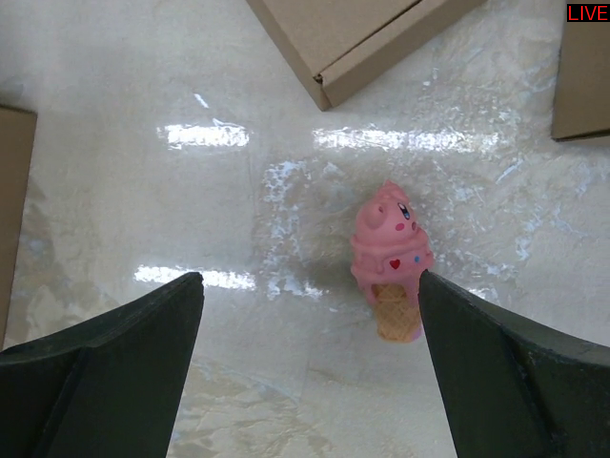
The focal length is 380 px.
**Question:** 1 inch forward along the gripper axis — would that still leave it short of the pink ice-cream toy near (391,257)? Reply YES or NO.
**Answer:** NO.

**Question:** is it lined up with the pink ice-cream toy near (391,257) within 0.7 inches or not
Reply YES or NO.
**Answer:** NO.

